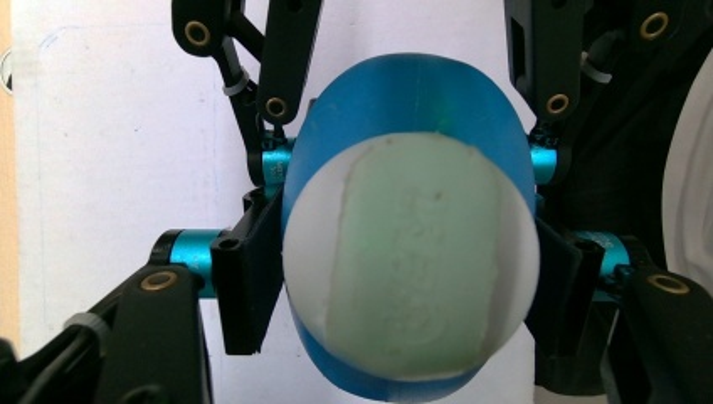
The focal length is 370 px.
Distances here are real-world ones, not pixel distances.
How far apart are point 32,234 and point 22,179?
2.20 inches

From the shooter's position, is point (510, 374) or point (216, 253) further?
point (510, 374)

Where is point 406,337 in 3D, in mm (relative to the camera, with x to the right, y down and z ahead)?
(8, 23, 61)

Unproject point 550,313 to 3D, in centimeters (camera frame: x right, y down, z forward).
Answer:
(4.3, 2.5, 8.0)

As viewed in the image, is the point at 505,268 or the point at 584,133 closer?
the point at 505,268

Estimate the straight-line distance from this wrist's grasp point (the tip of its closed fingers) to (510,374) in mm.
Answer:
306

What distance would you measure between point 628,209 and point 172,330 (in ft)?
1.311

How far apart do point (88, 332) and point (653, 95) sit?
410 mm

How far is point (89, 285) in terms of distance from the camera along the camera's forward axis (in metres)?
0.359

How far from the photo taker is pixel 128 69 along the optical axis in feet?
1.147

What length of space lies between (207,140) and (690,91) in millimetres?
415

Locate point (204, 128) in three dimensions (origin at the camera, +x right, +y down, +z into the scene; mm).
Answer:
(-146, -70, 348)

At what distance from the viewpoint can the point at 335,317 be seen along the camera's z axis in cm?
6.2

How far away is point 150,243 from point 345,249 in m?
0.357

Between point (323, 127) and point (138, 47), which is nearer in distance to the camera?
point (323, 127)

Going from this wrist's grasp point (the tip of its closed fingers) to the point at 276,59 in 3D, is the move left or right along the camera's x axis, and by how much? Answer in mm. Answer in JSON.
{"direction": "left", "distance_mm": 27}

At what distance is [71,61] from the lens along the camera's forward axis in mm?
352

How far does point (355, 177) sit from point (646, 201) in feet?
1.246

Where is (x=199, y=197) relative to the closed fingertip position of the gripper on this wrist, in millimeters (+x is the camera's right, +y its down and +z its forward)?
(-161, -12, 236)

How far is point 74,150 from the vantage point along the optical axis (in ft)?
1.166

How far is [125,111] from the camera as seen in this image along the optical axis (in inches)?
13.83

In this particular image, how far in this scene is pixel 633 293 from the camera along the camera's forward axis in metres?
0.062

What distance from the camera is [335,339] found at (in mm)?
62

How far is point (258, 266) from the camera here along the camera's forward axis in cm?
7.9

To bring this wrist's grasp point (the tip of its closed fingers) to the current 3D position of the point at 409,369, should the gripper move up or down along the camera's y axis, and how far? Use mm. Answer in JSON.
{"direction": "down", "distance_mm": 21}
